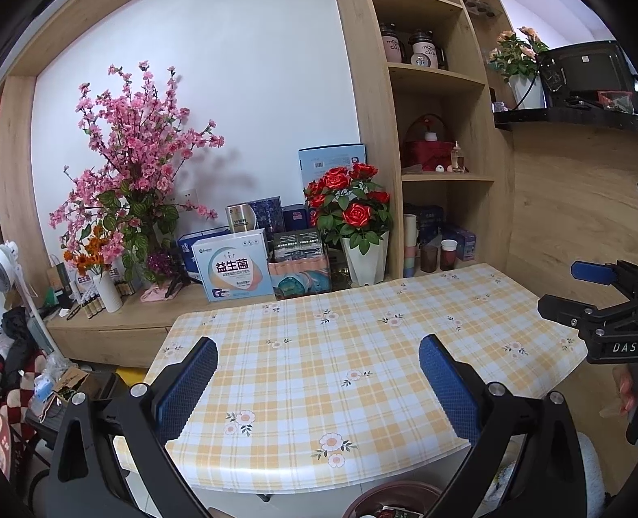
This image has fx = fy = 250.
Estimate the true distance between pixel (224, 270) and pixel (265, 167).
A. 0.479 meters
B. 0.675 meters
A.
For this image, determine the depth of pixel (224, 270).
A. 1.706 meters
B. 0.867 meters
B.
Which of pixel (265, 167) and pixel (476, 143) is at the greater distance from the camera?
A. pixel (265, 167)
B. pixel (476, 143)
A.
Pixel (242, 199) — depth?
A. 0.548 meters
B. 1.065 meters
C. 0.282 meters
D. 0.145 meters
B.
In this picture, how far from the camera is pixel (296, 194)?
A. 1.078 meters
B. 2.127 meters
A.
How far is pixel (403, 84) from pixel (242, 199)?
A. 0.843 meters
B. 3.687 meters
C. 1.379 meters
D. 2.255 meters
A.
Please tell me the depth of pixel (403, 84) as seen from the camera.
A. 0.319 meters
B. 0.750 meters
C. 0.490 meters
B.
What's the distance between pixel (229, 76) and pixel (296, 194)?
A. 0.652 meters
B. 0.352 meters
A.
